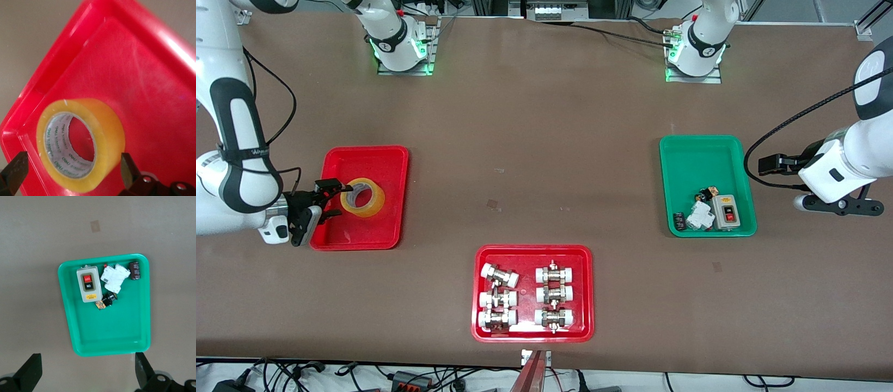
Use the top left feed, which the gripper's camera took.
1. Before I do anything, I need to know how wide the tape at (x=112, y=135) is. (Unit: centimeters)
around 11.1cm
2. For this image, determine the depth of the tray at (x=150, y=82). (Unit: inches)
around 7.1in
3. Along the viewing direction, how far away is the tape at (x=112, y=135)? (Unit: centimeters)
around 17.5cm
